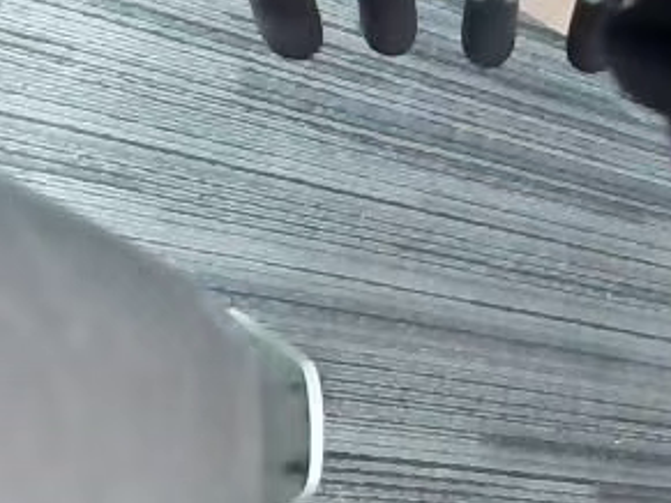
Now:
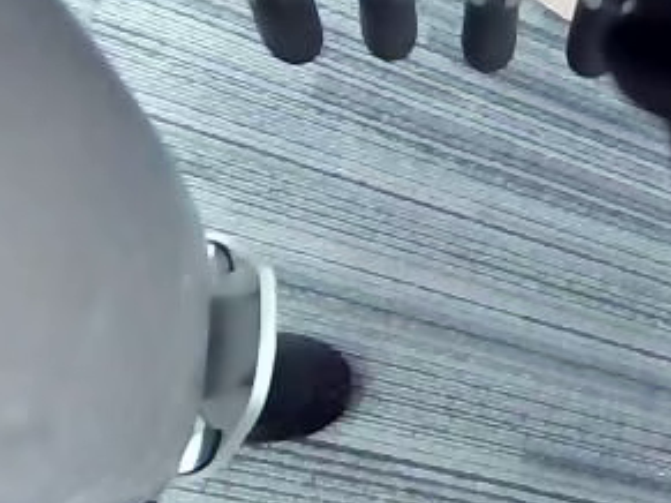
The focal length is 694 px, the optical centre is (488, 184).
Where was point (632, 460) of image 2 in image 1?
[588, 431]
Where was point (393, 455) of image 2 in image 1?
[350, 452]
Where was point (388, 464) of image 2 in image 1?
[345, 461]
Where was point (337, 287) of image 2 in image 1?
[281, 289]
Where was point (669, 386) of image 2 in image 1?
[621, 356]
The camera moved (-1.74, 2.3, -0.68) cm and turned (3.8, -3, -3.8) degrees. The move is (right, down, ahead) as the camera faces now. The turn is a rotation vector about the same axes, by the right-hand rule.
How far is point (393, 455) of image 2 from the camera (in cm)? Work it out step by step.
Same point in image 1: (350, 452)
Lens distortion: small
Without the rotation = (350, 452) rotated by (-3.8, 3, 3.8) degrees = (365, 495)
Shift in y = 495 − 455 = 40 px
Pixels from centre = 495 − 184 = 311 px
Depth = (focal length × move down − pixels from centre × move ahead) ÷ shift = (694 × 2.3 − 311 × (-0.68)) ÷ 40 = (1596.2 − (-211.48)) ÷ 40 = 1807.68 ÷ 40 = 45.2 cm
